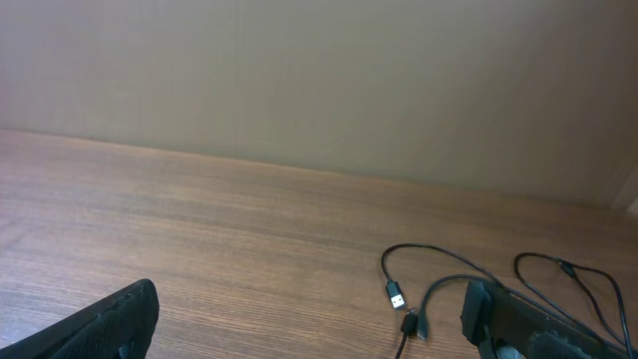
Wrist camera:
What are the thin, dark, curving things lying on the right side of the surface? Black cables
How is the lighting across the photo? It is dim overall, with the left side brighter than the right.
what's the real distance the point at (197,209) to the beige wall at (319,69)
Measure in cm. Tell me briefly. Best guess: 32 cm.
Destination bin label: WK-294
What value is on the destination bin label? WK-294
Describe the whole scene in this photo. A brown wood-grain surface stretches across the view, with a plain, pale wall behind it. Some thin black cables with small connectors lie on the right side, and the left side of the surface is mostly bare. Dark gripper fingers show at the two lower corners.
